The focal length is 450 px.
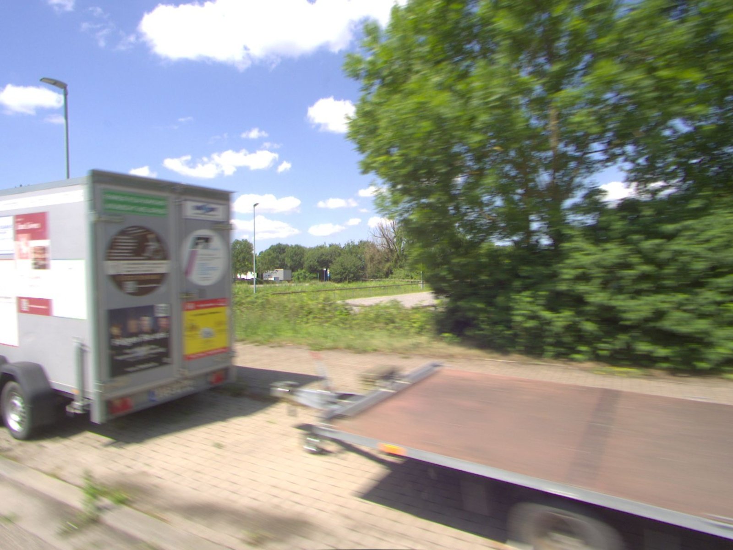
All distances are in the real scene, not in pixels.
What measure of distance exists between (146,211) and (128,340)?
1173 millimetres

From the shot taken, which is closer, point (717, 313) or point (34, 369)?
point (34, 369)

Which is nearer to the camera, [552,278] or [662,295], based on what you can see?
[662,295]

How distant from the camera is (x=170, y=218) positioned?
14.7 ft

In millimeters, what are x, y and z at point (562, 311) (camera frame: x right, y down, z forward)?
(2967, 529, 6783)

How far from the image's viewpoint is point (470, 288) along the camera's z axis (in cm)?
844

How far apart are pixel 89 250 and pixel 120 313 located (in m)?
0.59

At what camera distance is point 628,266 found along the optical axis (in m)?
6.13

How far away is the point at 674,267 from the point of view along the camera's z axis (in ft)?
19.2

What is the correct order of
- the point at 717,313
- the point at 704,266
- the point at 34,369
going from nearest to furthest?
the point at 34,369
the point at 717,313
the point at 704,266

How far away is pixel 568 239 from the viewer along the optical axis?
770cm

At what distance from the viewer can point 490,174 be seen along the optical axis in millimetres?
6575

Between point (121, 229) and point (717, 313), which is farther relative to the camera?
point (717, 313)

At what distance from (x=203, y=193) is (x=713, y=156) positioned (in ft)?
30.1

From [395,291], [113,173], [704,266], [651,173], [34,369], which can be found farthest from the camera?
[395,291]

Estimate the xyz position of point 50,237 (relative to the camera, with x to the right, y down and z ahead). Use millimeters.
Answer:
(-2944, -334, 4198)

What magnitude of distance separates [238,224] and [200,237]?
420 millimetres

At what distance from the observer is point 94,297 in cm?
387

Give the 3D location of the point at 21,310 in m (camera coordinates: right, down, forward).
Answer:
(-3.50, 0.35, 4.56)

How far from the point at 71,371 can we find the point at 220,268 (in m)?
1.69

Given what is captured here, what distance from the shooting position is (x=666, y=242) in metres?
6.37

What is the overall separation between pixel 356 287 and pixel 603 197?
45767mm

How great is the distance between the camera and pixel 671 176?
10406mm
